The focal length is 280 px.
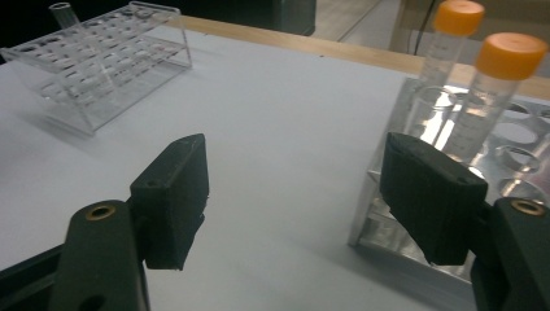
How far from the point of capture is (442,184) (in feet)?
0.238

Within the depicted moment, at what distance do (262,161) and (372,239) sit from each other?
0.367 feet

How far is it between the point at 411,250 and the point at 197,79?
0.296 metres

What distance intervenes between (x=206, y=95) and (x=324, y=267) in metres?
0.232

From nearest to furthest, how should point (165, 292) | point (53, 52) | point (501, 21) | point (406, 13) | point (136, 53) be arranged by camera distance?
point (165, 292)
point (53, 52)
point (136, 53)
point (501, 21)
point (406, 13)

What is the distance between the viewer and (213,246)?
190 mm

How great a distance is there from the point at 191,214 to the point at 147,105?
267 millimetres

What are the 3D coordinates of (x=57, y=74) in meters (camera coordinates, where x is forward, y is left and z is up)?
(0.234, 0.182, 0.068)

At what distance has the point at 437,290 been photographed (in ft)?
0.538

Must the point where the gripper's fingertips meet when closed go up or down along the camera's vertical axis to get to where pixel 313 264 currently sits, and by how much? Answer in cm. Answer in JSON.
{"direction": "down", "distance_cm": 6.3}

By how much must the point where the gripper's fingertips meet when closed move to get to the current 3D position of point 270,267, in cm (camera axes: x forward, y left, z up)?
(6.6, 1.2, -6.5)

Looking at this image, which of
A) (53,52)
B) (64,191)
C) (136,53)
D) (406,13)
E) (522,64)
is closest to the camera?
(522,64)

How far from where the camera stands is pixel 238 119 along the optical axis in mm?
289

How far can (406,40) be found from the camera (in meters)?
1.396

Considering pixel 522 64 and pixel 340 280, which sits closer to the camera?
pixel 522 64

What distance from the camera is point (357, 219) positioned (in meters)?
0.170

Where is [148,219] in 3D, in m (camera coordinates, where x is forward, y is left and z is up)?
(0.070, 0.031, -0.016)

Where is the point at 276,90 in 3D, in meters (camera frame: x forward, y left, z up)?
(0.328, -0.003, 0.076)

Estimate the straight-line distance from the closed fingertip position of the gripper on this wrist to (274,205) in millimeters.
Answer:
105

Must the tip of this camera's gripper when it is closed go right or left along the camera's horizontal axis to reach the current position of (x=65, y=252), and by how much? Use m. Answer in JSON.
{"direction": "left", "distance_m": 0.050}

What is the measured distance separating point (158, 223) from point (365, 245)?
14.3 cm

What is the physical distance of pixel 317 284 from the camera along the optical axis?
0.556ft

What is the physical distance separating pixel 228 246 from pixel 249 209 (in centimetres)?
3.2

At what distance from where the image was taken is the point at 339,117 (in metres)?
0.287

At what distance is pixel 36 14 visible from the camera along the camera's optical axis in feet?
2.095

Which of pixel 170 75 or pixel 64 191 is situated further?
pixel 170 75

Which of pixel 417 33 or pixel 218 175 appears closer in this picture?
pixel 218 175
